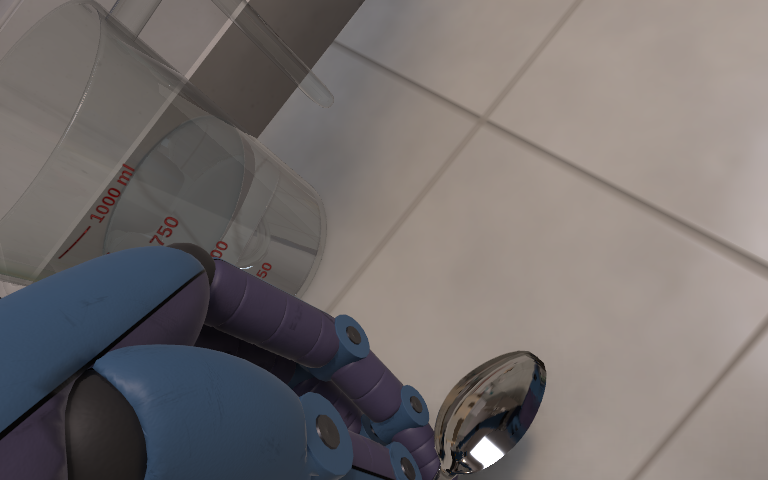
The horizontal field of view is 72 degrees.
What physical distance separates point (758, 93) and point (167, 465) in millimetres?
235

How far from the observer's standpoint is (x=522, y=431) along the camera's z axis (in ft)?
0.560

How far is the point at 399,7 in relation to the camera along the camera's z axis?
1.117ft

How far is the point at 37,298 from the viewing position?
0.086 meters

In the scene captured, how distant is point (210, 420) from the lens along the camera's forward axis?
0.086 meters

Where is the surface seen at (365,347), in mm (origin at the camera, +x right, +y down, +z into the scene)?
(-6, 34, 169)

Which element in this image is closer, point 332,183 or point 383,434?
point 383,434

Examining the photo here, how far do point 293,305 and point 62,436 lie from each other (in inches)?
3.22

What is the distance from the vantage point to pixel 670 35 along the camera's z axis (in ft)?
0.767

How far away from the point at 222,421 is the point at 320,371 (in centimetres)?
7.8

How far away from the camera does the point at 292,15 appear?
43.8cm

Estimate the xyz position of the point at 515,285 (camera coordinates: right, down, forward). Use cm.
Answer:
(5.6, 2.0, 22.8)

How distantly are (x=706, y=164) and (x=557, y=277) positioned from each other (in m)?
0.071

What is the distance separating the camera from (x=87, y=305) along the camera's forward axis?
0.292ft

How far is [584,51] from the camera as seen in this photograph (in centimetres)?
25.4

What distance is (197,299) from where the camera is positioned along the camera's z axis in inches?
4.48

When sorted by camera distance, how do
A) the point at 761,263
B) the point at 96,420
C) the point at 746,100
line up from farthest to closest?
the point at 746,100 > the point at 761,263 > the point at 96,420

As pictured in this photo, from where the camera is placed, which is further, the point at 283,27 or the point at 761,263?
the point at 283,27

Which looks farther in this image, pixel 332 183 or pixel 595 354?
pixel 332 183

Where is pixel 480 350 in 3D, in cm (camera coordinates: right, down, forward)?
(4.1, 4.7, 22.6)

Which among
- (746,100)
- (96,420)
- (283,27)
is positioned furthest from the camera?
(283,27)

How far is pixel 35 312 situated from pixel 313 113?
28.0 centimetres

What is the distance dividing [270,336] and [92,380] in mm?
68
